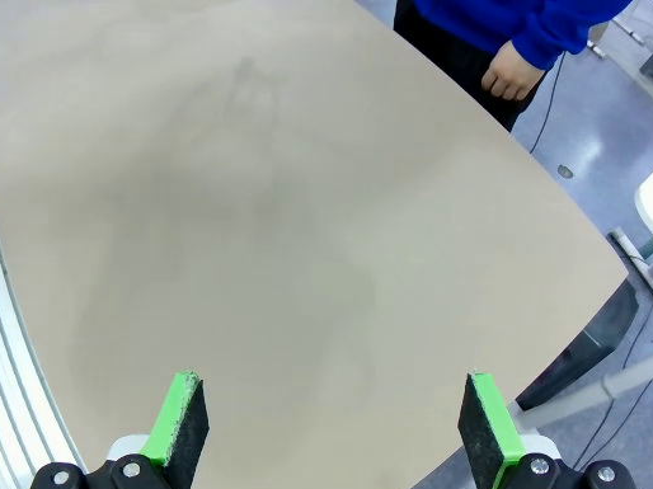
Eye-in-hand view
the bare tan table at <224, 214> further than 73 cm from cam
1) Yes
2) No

2

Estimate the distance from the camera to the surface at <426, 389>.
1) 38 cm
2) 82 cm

1

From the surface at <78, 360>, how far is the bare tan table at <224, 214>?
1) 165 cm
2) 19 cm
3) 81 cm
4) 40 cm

2

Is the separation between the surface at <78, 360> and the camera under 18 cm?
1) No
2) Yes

1

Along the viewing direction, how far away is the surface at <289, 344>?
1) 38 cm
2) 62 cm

1

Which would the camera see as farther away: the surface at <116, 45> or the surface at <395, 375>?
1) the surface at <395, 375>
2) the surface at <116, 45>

2

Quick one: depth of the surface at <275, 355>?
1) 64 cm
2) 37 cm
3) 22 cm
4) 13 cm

2

